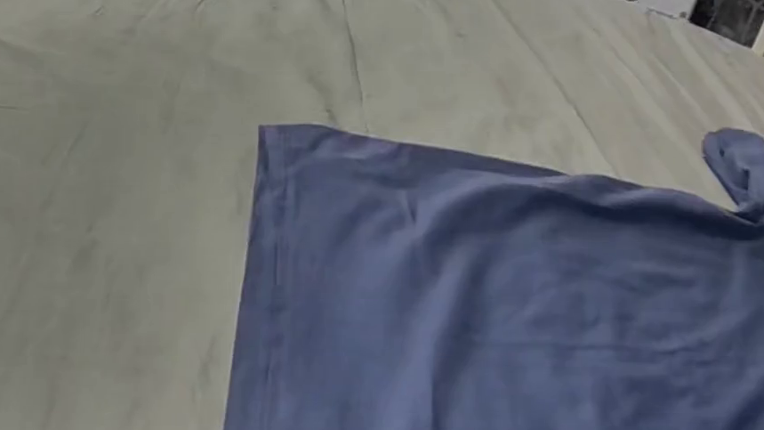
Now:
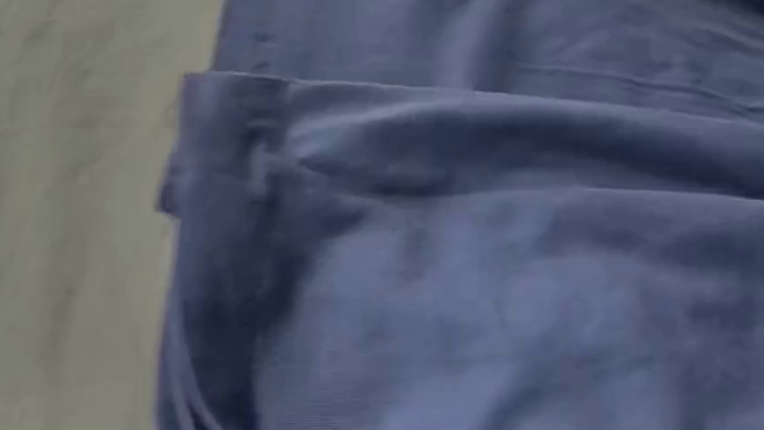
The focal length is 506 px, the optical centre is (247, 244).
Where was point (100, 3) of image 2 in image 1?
[135, 229]
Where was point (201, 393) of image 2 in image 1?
out of view
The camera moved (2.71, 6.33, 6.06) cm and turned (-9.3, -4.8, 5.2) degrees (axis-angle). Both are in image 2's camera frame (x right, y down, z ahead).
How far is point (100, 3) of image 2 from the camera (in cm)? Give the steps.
In image 1: (135, 229)
Lens distortion: too large to triangulate
Estimated depth ≈ 21.1 cm
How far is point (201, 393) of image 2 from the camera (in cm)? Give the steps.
In image 1: out of view, so can't triangulate
Estimated depth ≈ 14.2 cm
